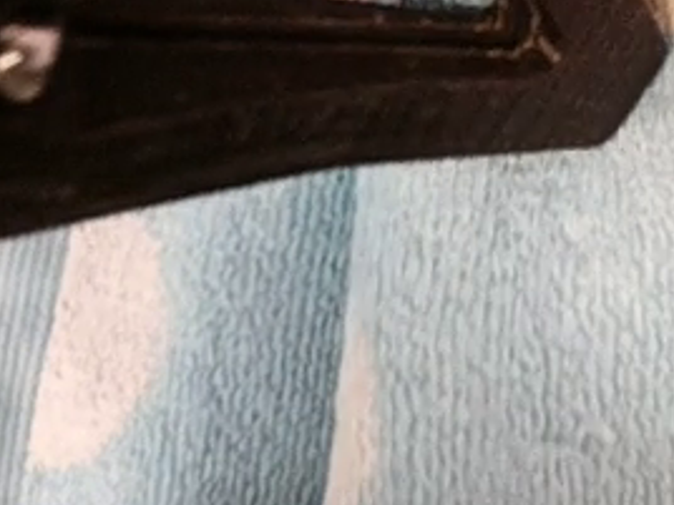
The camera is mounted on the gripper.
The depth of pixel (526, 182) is 9.5 cm.
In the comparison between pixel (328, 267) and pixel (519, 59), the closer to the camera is pixel (519, 59).
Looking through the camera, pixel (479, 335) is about 9.7 cm away.
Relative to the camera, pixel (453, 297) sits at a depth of 9.8 cm.
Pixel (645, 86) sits 8.9 cm from the camera.
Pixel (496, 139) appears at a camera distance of 8.3 cm.
